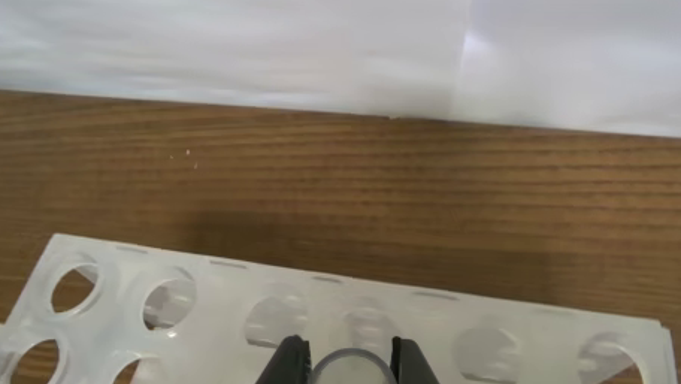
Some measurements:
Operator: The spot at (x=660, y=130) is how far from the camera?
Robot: approx. 0.261 meters
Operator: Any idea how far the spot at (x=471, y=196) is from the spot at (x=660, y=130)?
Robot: approx. 0.112 meters
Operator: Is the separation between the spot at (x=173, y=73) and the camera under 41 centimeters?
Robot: yes
